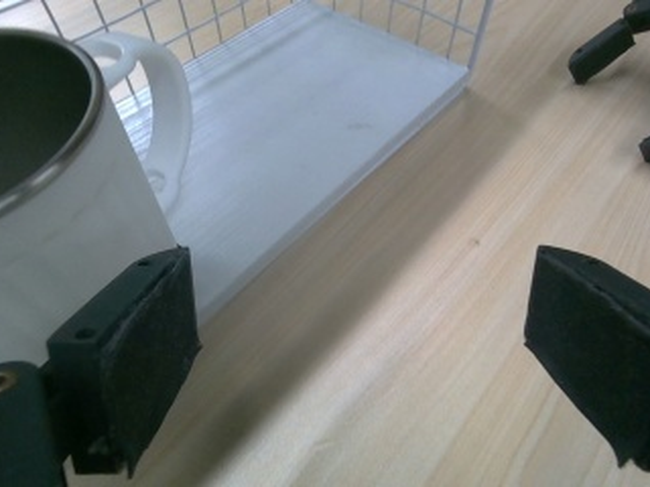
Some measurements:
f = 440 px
Input: Tell me how far into the scene the mug located at (x=11, y=203) sits, measured from the camera. Answer in inches.
Output: 3.7 inches.
Input: Estimate the camera's range to pixel (x=228, y=315). Answer in inches.
Output: Around 8.1 inches.
Input: How far does pixel (x=116, y=307) lie from the point of view of this shot (inches)?
Output: 2.8 inches, roughly.
Input: Determine whether pixel (x=68, y=25) is positioned farther from the camera than pixel (x=474, y=360).
Output: yes
Input: Calculate the distance from the mug located at (x=11, y=203) to pixel (x=323, y=303). Answer in inches.
Output: Around 5.5 inches.
Input: Could you estimate how far pixel (x=323, y=303) is from the camera (inches)?
Output: I'd estimate 8.2 inches.
